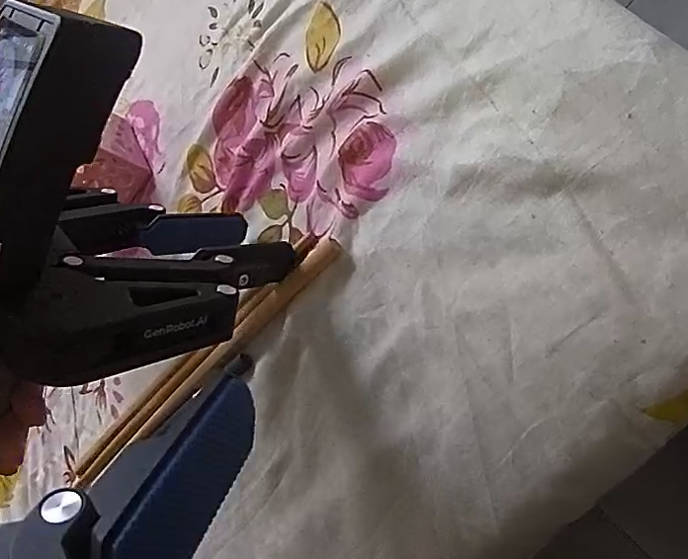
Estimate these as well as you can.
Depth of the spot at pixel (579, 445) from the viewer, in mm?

~190 millimetres

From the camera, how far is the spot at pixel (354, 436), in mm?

~245 millimetres

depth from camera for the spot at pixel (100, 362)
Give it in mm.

~175 millimetres

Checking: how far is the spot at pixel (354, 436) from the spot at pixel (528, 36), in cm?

~18.1 centimetres

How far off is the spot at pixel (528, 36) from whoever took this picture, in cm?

~23.0 centimetres

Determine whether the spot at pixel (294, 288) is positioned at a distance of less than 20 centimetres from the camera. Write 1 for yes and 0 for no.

0

